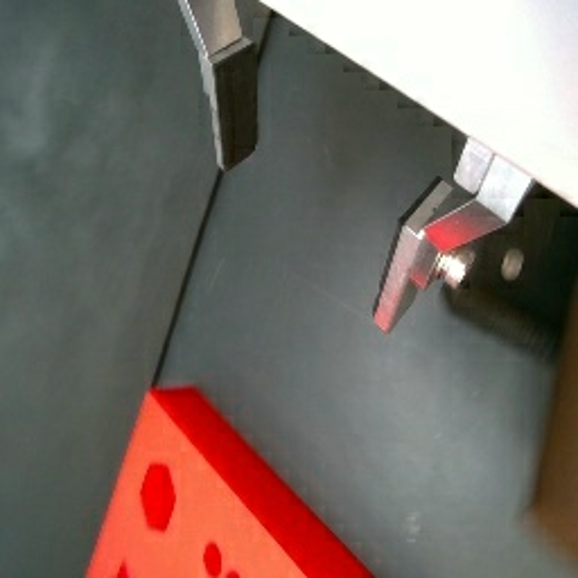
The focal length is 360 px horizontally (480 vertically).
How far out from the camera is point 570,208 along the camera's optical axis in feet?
0.623

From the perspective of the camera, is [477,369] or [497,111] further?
[477,369]

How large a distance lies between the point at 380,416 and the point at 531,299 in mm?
102

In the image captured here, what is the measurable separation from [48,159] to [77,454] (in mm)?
196

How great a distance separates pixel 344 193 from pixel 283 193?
2.04 inches

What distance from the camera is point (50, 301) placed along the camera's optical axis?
0.293 metres

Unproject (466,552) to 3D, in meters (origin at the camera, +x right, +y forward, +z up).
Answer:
(0.107, 0.203, -0.114)

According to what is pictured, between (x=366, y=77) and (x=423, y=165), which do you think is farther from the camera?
(x=366, y=77)

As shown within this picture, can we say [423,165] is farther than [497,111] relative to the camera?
Yes

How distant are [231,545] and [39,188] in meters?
0.248

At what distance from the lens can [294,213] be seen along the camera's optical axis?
280mm

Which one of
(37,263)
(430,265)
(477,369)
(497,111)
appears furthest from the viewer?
(37,263)

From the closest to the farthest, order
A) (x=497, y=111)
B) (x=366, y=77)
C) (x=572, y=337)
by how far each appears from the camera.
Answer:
1. (x=497, y=111)
2. (x=572, y=337)
3. (x=366, y=77)

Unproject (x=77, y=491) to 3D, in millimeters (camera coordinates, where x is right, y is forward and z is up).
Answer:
(-190, 326, -139)

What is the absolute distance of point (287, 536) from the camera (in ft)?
0.712

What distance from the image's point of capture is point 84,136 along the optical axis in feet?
0.916

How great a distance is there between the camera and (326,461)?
24.9 cm

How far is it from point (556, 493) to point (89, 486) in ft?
1.172

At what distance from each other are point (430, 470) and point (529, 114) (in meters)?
0.194

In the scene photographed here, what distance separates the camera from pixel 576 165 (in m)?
0.060

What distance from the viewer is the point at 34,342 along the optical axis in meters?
0.295

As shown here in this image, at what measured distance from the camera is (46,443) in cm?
31.1

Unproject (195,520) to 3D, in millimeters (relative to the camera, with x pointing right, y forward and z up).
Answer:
(-59, 237, -116)
